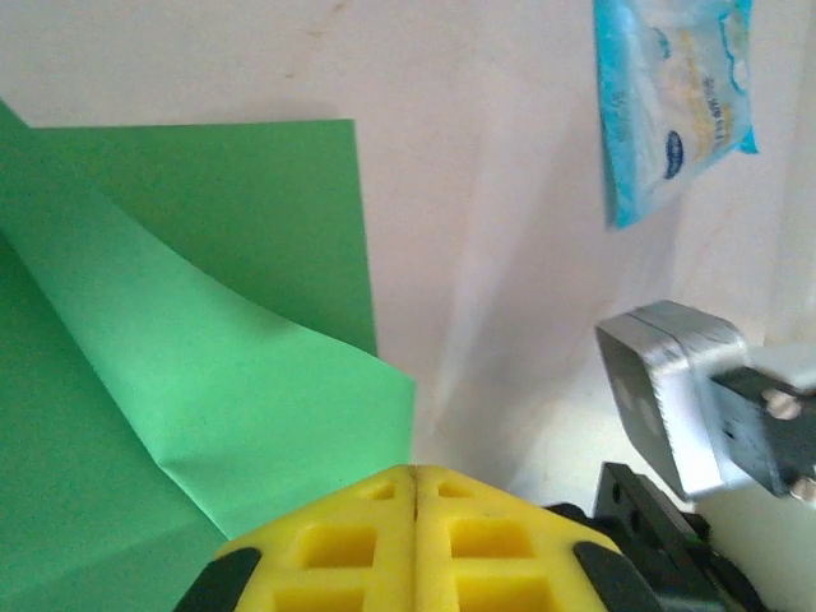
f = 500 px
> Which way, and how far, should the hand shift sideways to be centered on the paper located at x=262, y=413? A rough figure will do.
left: 34 mm
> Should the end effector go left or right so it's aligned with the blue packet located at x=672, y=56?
right
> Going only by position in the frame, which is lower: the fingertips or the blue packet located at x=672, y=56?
the fingertips
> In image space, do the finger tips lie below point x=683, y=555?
no
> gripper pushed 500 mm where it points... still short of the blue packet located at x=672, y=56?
no
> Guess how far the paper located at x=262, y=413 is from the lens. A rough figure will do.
110 mm
